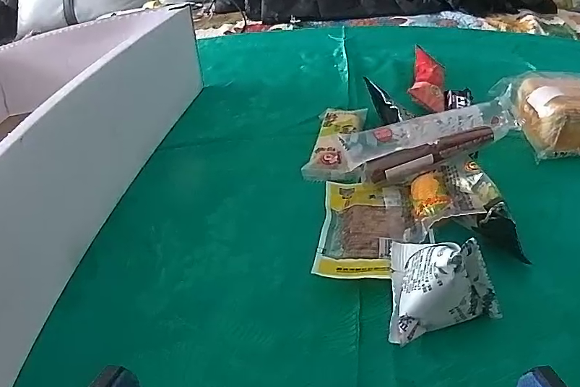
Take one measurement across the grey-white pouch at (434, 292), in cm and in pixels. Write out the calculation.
True size ≈ 4.4 cm
Edge pixels: (420, 243), (445, 327)
Size in the image = √((445 - 420)² + (327 - 243)²) = 88 px
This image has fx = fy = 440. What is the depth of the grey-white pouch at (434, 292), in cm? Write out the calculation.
Depth = focal length × true size / size in the image = 440 × 4.4 / 88 = 22.0 cm
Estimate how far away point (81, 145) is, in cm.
26.0
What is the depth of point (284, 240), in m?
0.274
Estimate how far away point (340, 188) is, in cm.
30.2
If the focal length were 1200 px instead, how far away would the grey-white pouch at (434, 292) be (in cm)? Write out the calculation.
Depth = focal length × true size / size in the image = 1200 × 4.4 / 88 = 60.0 cm
